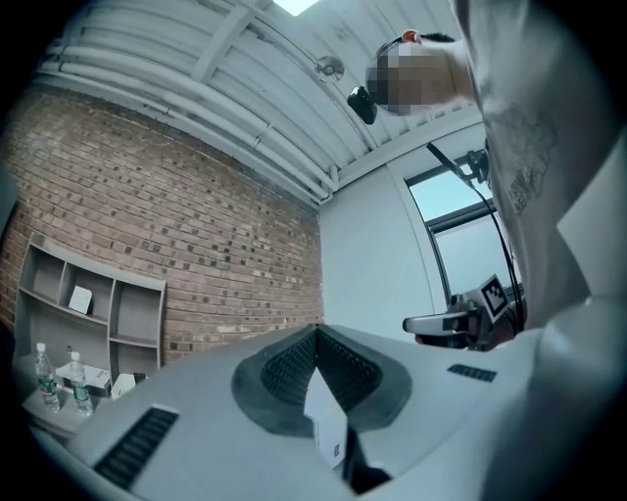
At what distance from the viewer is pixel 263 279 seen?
1.14 meters

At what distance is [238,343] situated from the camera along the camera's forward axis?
7.6 cm

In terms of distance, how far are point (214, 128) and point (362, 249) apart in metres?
1.84

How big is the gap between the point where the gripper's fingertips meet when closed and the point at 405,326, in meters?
0.19

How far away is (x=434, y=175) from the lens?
1.40m

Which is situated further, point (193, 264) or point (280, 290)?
point (280, 290)

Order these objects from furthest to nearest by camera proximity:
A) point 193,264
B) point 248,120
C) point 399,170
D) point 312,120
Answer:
point 399,170 > point 312,120 > point 248,120 > point 193,264

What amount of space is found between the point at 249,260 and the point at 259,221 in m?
0.38

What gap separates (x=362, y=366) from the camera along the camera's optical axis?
6.2cm

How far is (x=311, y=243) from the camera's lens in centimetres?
174.8

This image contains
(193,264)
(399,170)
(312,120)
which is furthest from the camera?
(399,170)

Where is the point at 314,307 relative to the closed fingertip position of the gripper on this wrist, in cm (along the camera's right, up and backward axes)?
(0.2, -54.1, -137.0)

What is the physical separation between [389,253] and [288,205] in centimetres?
118.2

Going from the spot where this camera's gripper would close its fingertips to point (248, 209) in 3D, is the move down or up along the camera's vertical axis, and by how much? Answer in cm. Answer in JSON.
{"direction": "up", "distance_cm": 41.1}

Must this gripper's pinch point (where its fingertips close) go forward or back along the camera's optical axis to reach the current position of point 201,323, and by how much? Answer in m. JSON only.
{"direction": "forward", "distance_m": 0.598}

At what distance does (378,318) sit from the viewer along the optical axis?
3.903ft

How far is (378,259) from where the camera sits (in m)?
1.35

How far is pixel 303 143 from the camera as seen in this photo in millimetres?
1482

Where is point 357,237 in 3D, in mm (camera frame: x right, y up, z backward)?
(473, 147, -1591)

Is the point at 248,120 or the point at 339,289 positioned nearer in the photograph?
the point at 248,120

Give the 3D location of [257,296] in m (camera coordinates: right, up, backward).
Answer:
(-0.428, -0.343, -1.052)

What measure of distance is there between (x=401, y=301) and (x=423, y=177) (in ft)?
4.98

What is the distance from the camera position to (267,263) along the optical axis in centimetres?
121.1

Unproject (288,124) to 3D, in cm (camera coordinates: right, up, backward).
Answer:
(-26.9, 133.3, -127.8)

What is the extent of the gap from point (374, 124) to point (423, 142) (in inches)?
23.40

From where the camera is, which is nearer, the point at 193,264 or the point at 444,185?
the point at 193,264

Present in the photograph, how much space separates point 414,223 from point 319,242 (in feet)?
3.64
